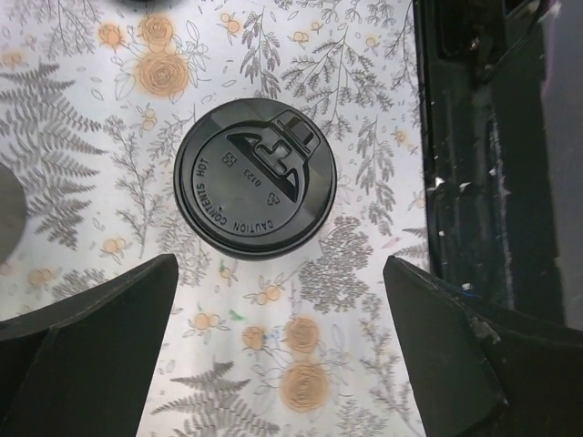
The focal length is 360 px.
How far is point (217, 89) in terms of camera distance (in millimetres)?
312

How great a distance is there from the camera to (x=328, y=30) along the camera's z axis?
334 mm

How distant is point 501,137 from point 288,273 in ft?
0.809

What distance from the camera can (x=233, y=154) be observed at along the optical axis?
7.31 inches

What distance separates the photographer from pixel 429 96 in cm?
34.0

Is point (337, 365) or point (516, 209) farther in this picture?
point (516, 209)

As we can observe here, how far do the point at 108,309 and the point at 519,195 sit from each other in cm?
36.7

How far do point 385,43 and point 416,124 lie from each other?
0.085 meters

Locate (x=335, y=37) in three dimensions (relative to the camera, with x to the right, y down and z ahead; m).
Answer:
(0.048, -0.173, 0.334)

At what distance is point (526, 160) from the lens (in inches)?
13.52

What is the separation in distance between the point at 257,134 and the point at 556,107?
34.1cm

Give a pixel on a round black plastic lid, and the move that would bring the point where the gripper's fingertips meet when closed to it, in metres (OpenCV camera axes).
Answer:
[255,191], offset (-0.013, -0.033, 0.035)

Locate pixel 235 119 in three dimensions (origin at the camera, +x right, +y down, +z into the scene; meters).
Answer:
(-0.026, -0.053, 0.187)

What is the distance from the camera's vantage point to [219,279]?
0.292 m

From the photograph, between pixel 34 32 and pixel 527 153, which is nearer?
pixel 34 32

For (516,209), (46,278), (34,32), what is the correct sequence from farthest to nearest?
(516,209) → (34,32) → (46,278)

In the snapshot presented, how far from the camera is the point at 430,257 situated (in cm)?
32.1

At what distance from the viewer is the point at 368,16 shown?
13.44 inches
